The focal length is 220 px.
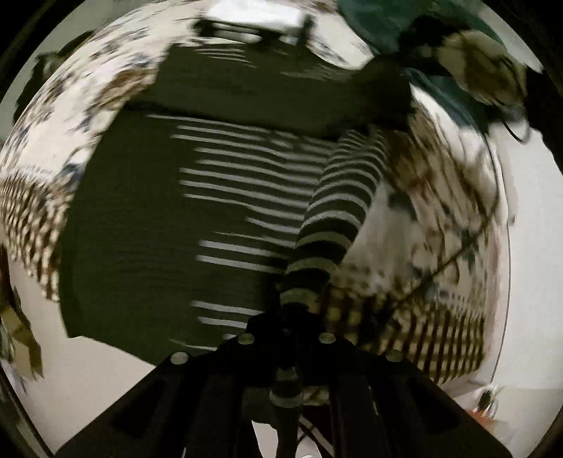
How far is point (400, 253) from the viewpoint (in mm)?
274

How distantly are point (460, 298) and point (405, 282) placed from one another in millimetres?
154

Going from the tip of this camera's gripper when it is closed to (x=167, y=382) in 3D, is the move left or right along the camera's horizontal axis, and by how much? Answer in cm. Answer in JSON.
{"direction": "left", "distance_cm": 4.1}

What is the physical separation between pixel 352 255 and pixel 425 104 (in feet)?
1.383

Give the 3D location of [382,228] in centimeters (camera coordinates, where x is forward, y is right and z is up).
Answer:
(27.9, 13.4, 1.1)

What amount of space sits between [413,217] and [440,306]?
152 millimetres

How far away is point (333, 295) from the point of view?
0.812 ft

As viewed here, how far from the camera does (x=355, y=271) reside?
0.258 m

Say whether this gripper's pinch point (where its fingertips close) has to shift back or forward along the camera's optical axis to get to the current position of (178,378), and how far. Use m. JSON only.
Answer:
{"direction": "back", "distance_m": 0.071}

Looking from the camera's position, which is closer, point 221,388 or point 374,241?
point 221,388

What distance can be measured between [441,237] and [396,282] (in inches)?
5.19

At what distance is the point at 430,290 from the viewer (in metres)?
0.272

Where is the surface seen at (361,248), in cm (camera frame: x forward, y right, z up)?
(26.6, 9.8, -1.4)

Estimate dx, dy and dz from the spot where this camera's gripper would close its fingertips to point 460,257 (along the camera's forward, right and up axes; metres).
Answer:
(0.172, 0.322, -0.001)

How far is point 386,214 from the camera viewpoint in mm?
285

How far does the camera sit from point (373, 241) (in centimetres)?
27.2

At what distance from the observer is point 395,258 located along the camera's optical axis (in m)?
0.271

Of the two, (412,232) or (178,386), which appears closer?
(178,386)

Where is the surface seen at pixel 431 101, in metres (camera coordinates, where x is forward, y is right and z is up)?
(0.355, 0.349, 0.322)

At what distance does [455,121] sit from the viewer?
0.350m

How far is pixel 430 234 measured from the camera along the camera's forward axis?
0.965 ft

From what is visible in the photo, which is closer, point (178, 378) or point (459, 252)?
point (178, 378)

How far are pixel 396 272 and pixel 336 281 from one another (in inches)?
3.57

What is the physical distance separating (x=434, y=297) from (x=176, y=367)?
1.129 ft

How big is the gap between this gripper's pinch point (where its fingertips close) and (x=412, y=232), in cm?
25.1
